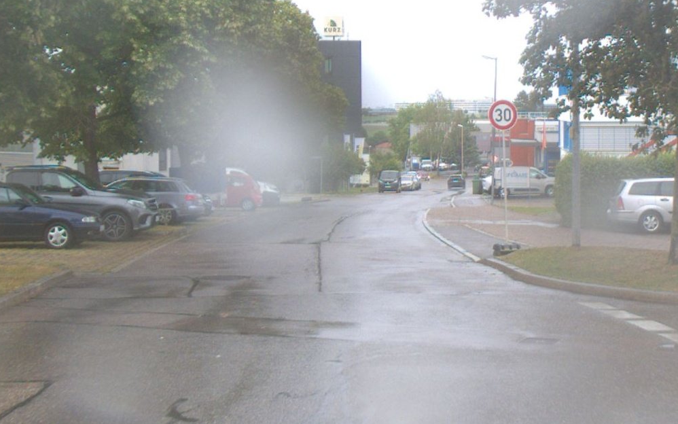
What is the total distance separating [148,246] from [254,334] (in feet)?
49.2

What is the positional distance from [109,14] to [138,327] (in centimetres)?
1807

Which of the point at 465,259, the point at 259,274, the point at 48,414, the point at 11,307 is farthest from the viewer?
the point at 465,259

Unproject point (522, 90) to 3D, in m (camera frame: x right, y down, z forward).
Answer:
(3.70, -2.33, 21.82)

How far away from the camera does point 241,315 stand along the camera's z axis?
12.0 metres

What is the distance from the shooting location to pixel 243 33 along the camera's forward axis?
29455mm

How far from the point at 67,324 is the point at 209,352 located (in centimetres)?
287

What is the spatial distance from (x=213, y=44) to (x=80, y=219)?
607cm

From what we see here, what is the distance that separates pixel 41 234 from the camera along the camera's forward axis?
24.1 meters

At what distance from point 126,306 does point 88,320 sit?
141cm

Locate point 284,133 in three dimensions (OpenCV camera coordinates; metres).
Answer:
(-2.56, -3.54, 52.04)

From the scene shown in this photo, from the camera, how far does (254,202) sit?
4767 cm

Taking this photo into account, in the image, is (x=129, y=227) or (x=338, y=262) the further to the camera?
(x=129, y=227)

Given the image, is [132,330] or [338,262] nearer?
[132,330]

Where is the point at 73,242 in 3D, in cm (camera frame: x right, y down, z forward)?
(-576, 62, 2437)

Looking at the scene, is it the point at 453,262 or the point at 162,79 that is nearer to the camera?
the point at 453,262

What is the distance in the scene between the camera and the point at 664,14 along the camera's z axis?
1468 centimetres

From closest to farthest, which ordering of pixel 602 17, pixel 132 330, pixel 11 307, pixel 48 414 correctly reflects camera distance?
pixel 48 414, pixel 132 330, pixel 11 307, pixel 602 17

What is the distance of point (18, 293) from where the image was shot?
44.9 feet

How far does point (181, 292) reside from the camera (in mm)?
15114

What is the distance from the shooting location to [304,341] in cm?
992

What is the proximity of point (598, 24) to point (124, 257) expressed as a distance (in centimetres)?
1040

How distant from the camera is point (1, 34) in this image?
14666mm
